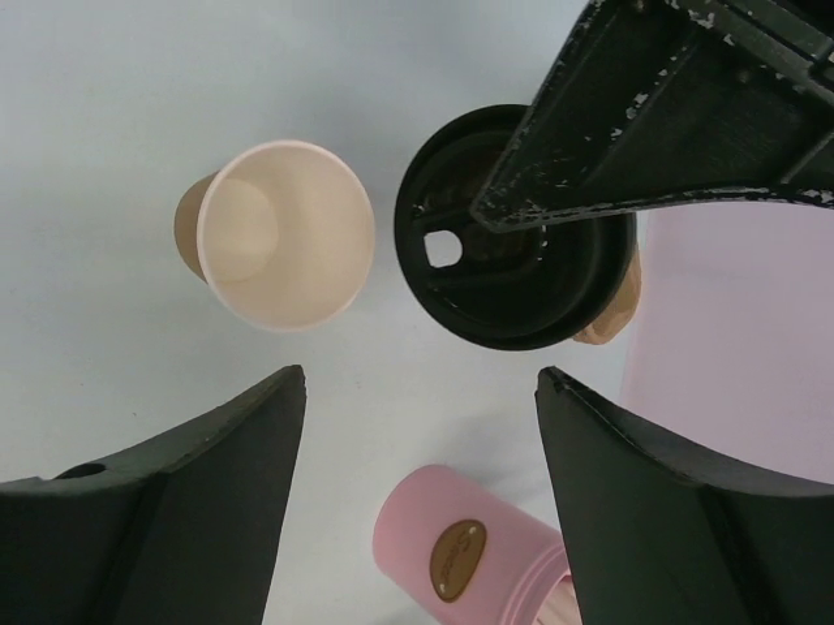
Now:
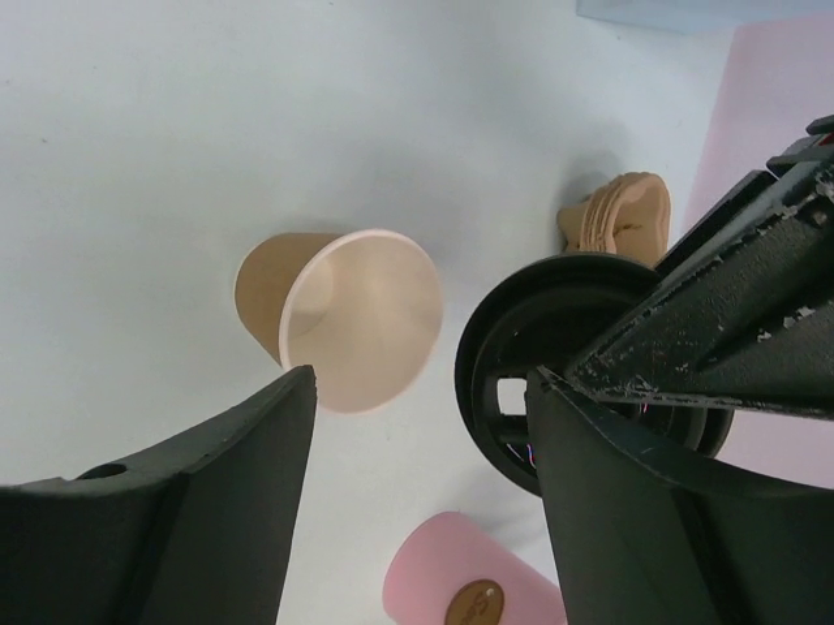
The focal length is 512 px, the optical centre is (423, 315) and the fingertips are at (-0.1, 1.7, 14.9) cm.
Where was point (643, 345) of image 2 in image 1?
[527, 169]
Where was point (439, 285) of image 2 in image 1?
[364, 195]
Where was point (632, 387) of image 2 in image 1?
[525, 211]
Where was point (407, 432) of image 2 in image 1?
[378, 381]
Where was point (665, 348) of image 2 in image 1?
[545, 168]
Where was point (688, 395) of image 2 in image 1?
[570, 208]
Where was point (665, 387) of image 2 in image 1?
[551, 206]
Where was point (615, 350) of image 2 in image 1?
[505, 179]
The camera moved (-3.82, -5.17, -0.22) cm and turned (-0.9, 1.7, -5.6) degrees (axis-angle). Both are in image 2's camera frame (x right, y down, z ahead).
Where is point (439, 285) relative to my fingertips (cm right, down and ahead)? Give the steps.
Same point in image 1: (364, 195)
Lens distortion: small
Without the rotation = (364, 195) rotated by (0.9, -1.7, 5.6) degrees = (361, 180)
Shift in y = 180 - 285 = -105 px
Pixels from centre = 180 - 315 = -135 px
Depth = (focal length · move down - pixels from centre · move ahead) / shift = (512 · (-5.17) - (-135) · (-0.22)) / (-105) = (-2647.04 - 29.7) / (-105) = -2676.74 / (-105) = 25.5 cm
Right of the camera = (x - centre x) · depth / focal length = (439 - 423) · 25.5 / 512 = 0.8 cm
Down from the camera = (y - centre y) · depth / focal length = (285 - 315) · 25.5 / 512 = -1.5 cm
From the fingertips = (right, down, depth) - fingertips = (0.8, -1.5, 25.5) - (-0.1, 1.7, 14.9) = (0.9, -3.2, 10.6) cm
If I closed now, would that point be between the fingertips? no
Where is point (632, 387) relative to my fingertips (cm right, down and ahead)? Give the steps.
Same point in image 1: (525, 211)
Lens distortion: small
Without the rotation = (525, 211) rotated by (0.9, -1.7, 5.6) degrees = (520, 213)
Shift in y = 213 - 387 = -174 px
Pixels from centre = 213 - 315 = -102 px
Depth = (focal length · move down - pixels from centre · move ahead) / shift = (512 · (-5.17) - (-102) · (-0.22)) / (-174) = (-2647.04 - 22.44) / (-174) = -2669.48 / (-174) = 15.3 cm
Right of the camera = (x - centre x) · depth / focal length = (632 - 423) · 15.3 / 512 = 6.2 cm
Down from the camera = (y - centre y) · depth / focal length = (387 - 315) · 15.3 / 512 = 2.2 cm
From the fingertips = (right, down, depth) - fingertips = (6.2, 2.2, 15.3) - (-0.1, 1.7, 14.9) = (6.3, 0.5, 0.4) cm
If I closed now, would that point be between the fingertips? no
